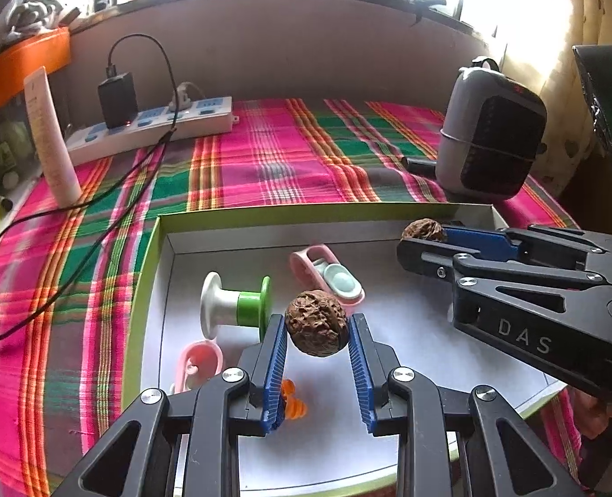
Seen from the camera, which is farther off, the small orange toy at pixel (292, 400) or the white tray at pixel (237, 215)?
The white tray, by depth.
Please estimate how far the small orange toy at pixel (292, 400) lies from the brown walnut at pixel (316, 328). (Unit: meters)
Best guess: 0.037 m.
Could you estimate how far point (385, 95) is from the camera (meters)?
Close to 0.486 m.
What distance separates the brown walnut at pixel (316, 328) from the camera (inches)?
I'd estimate 4.2 in.
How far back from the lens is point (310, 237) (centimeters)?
Close to 17.8 cm.
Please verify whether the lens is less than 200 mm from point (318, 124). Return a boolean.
false
